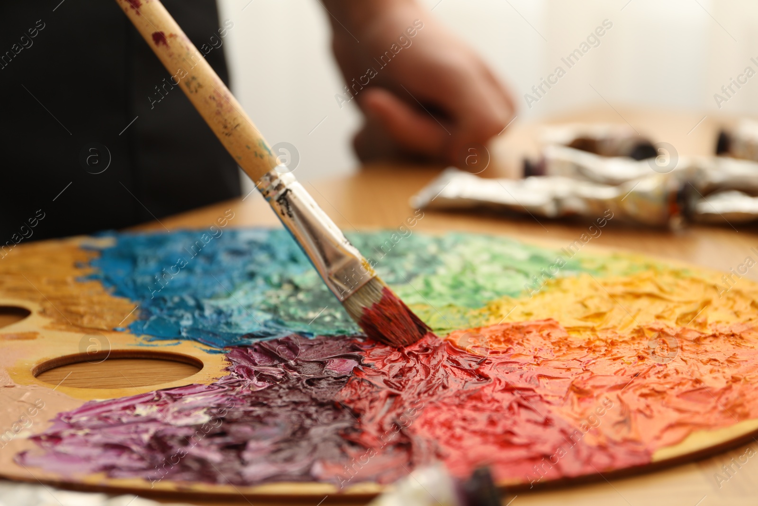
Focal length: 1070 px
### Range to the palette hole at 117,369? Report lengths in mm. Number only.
256

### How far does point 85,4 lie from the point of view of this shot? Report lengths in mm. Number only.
357

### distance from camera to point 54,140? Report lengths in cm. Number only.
35.4

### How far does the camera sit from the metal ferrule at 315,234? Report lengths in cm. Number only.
25.8

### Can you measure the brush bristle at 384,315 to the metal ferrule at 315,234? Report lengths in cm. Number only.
2.6

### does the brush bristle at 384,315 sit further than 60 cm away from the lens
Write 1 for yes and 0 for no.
0

